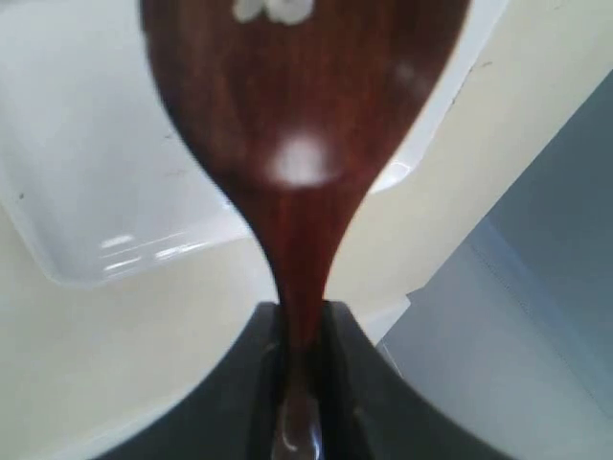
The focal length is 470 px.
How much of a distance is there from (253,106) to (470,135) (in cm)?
33.5

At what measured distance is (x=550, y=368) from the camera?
2.850 ft

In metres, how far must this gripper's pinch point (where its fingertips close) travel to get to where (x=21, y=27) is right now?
0.14

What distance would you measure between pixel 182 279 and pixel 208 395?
0.939 feet

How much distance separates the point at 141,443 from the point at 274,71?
64 millimetres

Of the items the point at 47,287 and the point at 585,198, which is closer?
the point at 47,287

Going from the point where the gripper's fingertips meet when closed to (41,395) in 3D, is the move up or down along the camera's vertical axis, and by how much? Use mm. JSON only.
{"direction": "down", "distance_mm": 120}

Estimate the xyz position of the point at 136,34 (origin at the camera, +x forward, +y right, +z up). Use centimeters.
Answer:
(17.9, -6.4, 6.6)

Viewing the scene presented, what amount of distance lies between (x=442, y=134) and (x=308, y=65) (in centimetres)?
29.6

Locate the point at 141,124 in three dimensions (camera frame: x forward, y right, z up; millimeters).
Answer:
(214, -74, 39)

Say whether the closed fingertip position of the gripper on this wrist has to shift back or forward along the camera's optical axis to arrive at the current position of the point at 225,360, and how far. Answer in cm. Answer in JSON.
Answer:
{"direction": "back", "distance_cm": 3.3}

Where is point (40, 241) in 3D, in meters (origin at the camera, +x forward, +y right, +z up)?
(0.236, -0.131, -0.015)

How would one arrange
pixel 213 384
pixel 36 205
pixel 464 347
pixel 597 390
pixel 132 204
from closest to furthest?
pixel 213 384 → pixel 36 205 → pixel 132 204 → pixel 597 390 → pixel 464 347

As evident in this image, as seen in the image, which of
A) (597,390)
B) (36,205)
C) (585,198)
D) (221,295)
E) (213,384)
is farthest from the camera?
(597,390)

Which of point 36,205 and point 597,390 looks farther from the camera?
point 597,390

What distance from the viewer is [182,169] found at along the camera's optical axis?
9.85 inches

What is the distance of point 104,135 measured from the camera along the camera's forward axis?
21.0 cm

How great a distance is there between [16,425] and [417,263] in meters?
0.46

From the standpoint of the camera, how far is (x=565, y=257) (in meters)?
0.80

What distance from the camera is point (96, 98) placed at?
19.3 cm

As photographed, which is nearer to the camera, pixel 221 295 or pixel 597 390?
pixel 221 295

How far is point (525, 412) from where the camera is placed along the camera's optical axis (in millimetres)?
879

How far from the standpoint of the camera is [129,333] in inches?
14.97

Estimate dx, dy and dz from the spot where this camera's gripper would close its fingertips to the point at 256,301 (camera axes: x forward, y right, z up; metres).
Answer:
(0.335, -0.047, -0.056)

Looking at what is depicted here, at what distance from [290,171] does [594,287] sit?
0.83 m

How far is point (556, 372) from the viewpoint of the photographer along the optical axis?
863 millimetres

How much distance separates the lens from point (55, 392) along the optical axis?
1.313 feet
